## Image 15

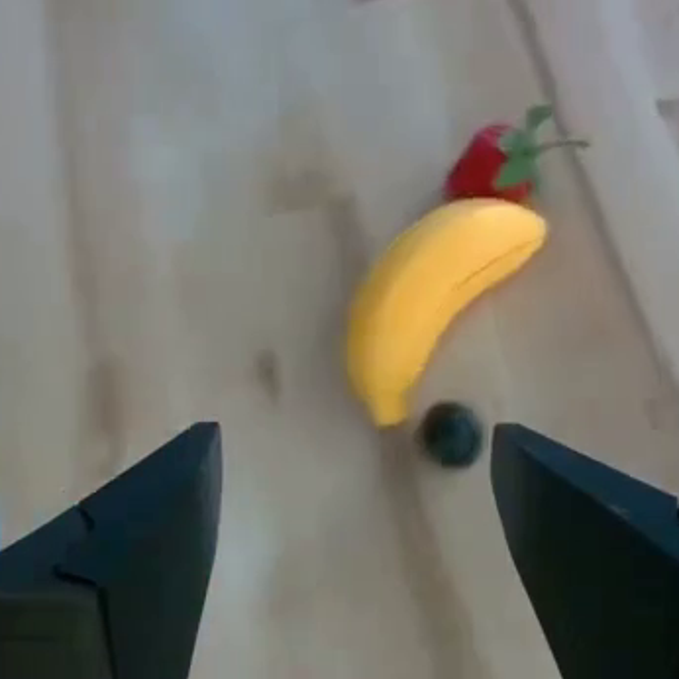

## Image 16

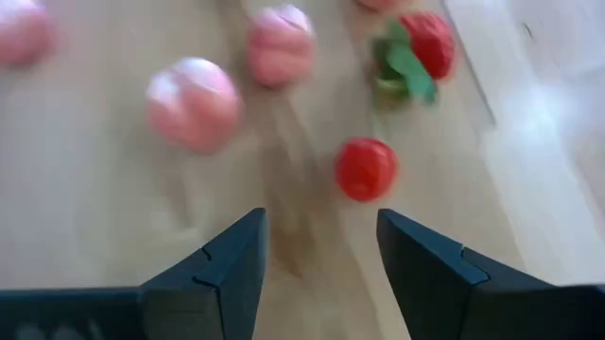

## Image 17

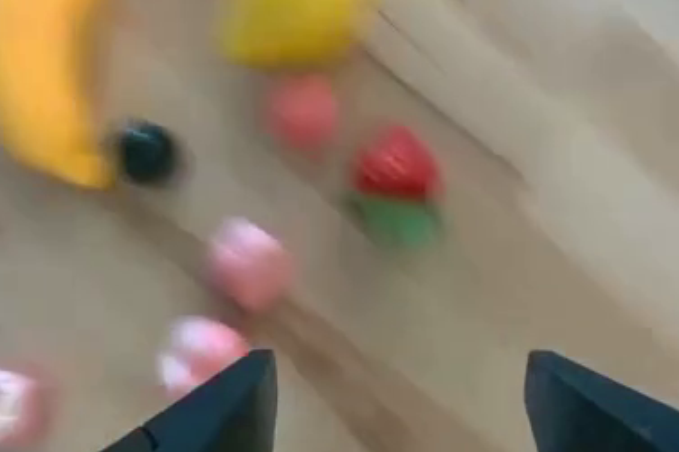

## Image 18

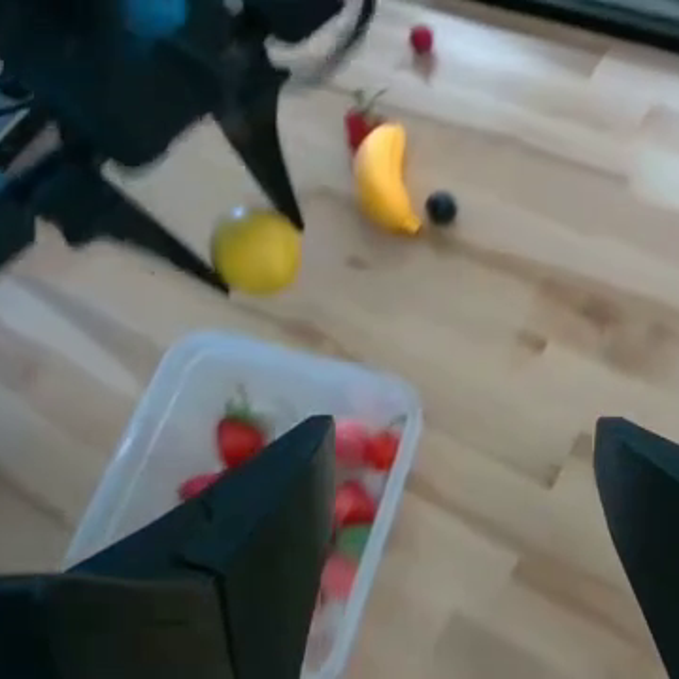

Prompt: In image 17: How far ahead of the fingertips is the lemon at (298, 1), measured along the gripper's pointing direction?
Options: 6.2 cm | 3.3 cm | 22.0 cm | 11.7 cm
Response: 11.7 cm

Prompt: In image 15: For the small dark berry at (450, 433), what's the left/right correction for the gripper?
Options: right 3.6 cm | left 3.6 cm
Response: right 3.6 cm

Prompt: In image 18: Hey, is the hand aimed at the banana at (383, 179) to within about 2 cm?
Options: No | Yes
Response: No

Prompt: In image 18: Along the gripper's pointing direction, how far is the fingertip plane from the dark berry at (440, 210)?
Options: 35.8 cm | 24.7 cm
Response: 35.8 cm

